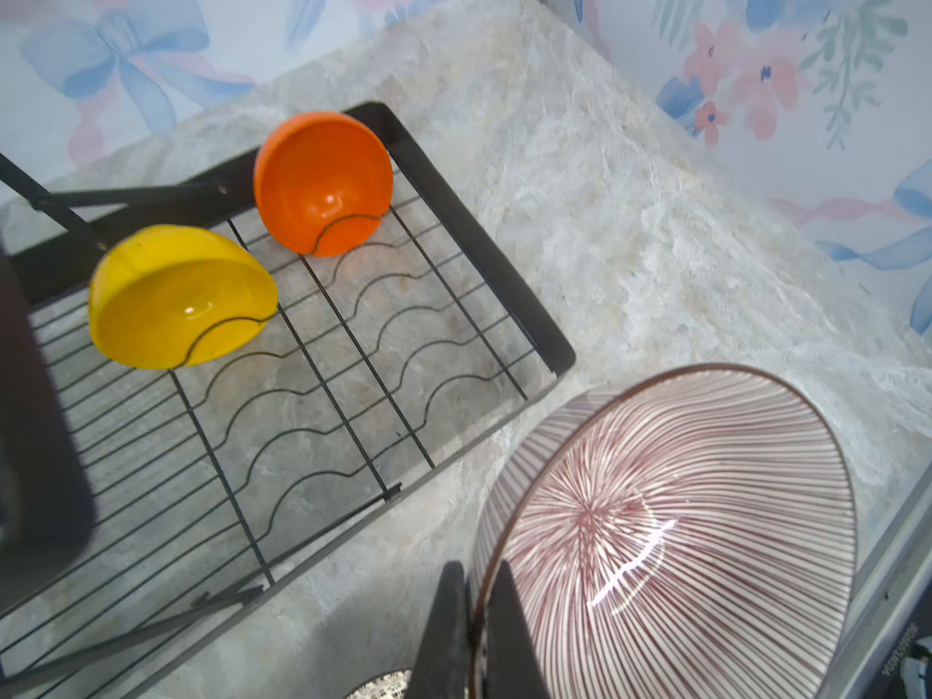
Query: If you cut the picture in two and binned the half without the orange bowl near (325,168), which half, right or left, did you bin?
[A] right [B] left
Result: [A]
Query: Drag the yellow bowl near (181,292) horizontally toward the nearest side edge of the frame. Which of its sides is at the front, left or right?
[A] right [B] left
Result: [B]
